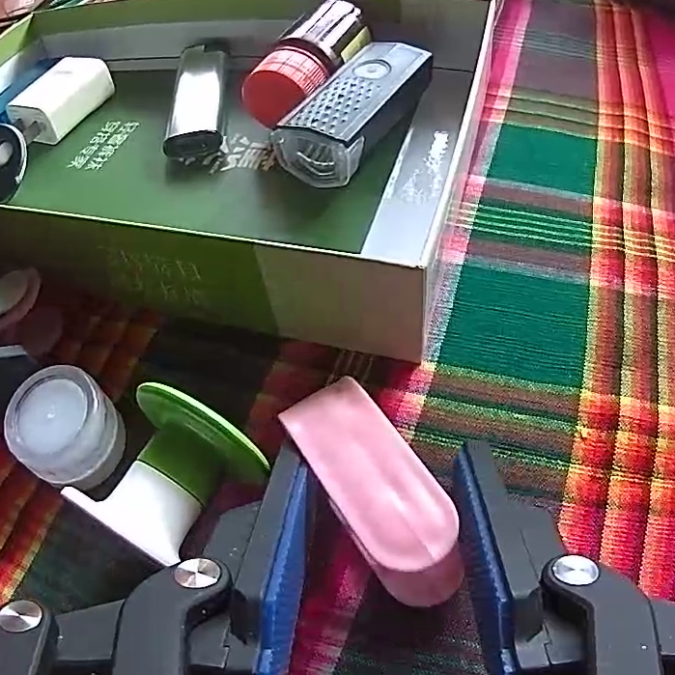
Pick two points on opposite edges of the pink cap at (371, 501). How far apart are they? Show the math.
Real size ~ 1.9 cm
Endpoints: (340, 522), (425, 466)
Size in the image = sqrt((425 - 340)**2 + (522 - 466)**2) = 102 px
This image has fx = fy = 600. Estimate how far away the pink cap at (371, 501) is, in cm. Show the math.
Distance from the camera = focal length * real size / size in the image = 600 * 1.9 / 102 = 11.2 cm
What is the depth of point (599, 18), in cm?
27.7
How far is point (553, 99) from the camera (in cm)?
22.2
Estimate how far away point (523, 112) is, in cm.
21.6
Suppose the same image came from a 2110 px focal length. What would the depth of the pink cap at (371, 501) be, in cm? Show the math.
Distance from the camera = focal length * real size / size in the image = 2110 * 1.9 / 102 = 39.3 cm
